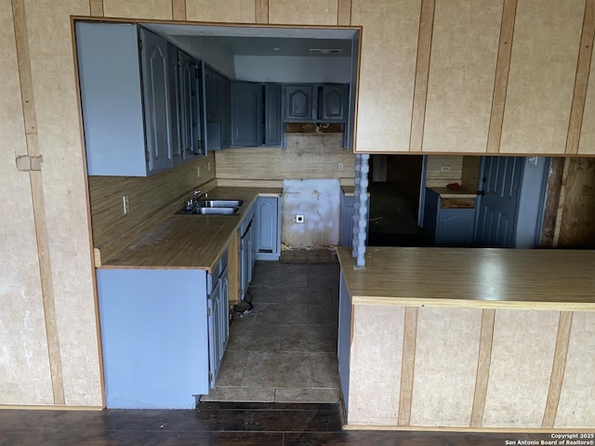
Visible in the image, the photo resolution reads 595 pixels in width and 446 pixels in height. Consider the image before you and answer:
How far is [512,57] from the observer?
2.05m

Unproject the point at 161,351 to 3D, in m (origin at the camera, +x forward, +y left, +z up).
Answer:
(2.44, 0.79, -0.75)

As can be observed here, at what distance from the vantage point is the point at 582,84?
2.08m

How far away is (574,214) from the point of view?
363 cm

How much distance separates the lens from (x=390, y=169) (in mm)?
12492

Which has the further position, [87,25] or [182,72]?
[182,72]

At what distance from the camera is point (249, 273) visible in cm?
432

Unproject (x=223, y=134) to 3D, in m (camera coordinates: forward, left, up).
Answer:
(4.39, 0.77, 0.93)

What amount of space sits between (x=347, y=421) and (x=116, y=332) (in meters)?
1.40

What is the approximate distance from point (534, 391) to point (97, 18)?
293 cm

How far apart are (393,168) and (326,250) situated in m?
7.02

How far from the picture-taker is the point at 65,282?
2.29 meters

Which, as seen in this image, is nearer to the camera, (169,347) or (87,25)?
(87,25)

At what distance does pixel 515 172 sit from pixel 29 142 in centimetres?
377

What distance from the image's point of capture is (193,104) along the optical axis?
11.0ft

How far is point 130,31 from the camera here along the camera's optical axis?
2068 millimetres

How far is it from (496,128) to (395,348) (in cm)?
124

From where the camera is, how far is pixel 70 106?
2.08 metres

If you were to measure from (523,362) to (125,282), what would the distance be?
219 cm

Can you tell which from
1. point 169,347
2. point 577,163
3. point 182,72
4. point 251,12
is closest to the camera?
point 251,12

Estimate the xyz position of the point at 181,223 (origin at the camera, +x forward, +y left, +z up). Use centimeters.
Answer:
(347, 95, 0)

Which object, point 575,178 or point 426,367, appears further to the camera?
point 575,178

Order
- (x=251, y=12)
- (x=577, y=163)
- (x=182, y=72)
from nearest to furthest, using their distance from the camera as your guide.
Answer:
(x=251, y=12) → (x=182, y=72) → (x=577, y=163)
